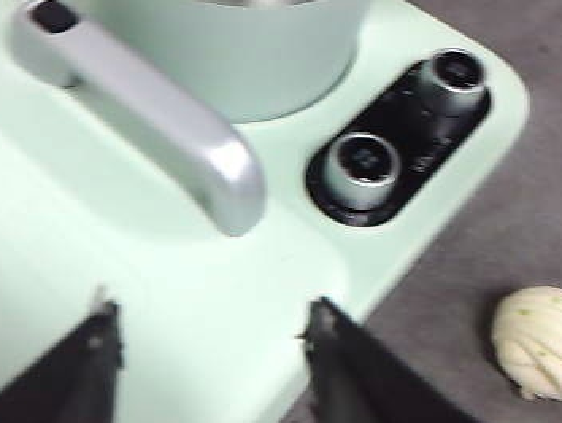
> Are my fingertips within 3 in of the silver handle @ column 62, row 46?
no
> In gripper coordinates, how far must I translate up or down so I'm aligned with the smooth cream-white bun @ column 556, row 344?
down by 5.1 in
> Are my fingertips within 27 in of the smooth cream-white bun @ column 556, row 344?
yes
